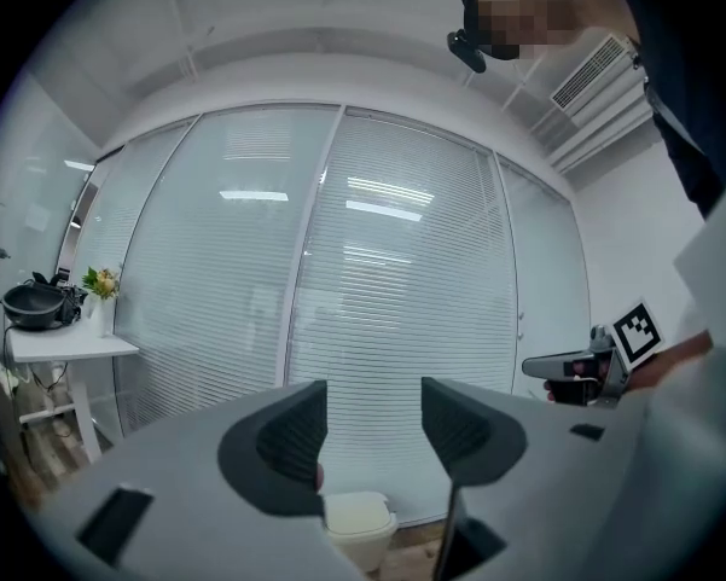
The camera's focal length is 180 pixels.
Figure out whether the spot at (311, 410) or the spot at (437, 280) is nearer the camera. Use a full sentence. Checking the spot at (437, 280) against the spot at (311, 410), the one with less depth is the spot at (311, 410).
Compute the depth of the spot at (499, 192) in camera coordinates. (in millimeters) No need to be exact. Use a full sentence. The spot at (499, 192) is at a depth of 729 mm.
Estimate depth: the spot at (325, 285). (in millimeters) No need to be exact. Use a full sentence. The spot at (325, 285) sits 557 mm from the camera.
Please give distance of the spot at (311, 410) from the spot at (412, 416). (in millimeters) No need to be exact. Reply in plain English. Straight-line distance, the spot at (311, 410) to the spot at (412, 416): 644 mm.
Depth estimate for the spot at (468, 375), please. (in millimeters) No need to be exact. Use a full sentence. The distance from the camera to the spot at (468, 375) is 584 mm.
If I drew a straight line from the spot at (325, 285) to the spot at (468, 375), how long would it be in millimeters? No need to be exact. Use a full sentence. distance from the spot at (325, 285) to the spot at (468, 375) is roughly 609 mm
Please give distance of the spot at (499, 192) from the spot at (239, 346). (in millimeters) No need to be exact. Use a full sentence. The distance separating the spot at (499, 192) and the spot at (239, 346) is roughly 1282 mm.
How much distance separates the camera from the spot at (239, 346) in millimeters? No need to be exact. Use a full sentence. The spot at (239, 346) appears at a camera distance of 483 mm.
